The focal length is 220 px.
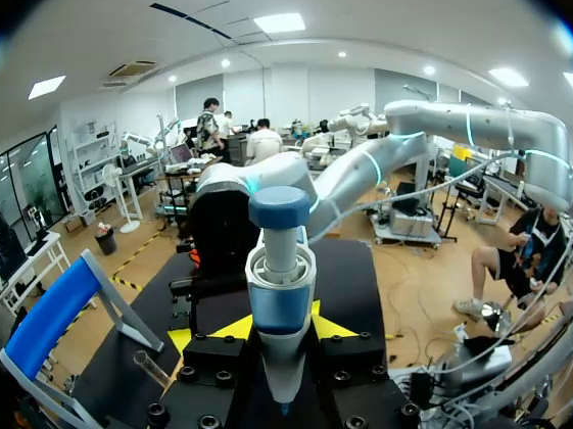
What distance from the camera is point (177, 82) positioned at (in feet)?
14.603

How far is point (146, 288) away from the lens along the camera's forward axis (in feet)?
1.786

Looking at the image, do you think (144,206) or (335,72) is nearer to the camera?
(144,206)

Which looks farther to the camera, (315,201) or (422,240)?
(422,240)

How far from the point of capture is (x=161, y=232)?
2.371m

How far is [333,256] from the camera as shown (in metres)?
0.691

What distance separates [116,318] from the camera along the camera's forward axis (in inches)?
14.60

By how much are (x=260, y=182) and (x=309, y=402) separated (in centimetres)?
40.9

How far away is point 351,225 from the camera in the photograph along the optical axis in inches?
96.05

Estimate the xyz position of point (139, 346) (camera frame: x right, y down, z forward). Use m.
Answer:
(-0.359, 0.311, 0.362)

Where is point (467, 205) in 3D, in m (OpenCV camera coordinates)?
(3.326, -0.261, 2.974)

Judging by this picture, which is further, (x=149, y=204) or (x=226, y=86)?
(x=226, y=86)

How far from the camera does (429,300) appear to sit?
1343 millimetres

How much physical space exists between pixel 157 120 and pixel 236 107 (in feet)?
7.198

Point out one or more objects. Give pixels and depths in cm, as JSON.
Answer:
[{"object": "pipette", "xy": [279, 276], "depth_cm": 7.3}]

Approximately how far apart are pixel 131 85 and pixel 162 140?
2335mm

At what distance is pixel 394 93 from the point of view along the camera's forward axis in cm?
417.4

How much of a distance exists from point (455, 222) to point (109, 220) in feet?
18.009
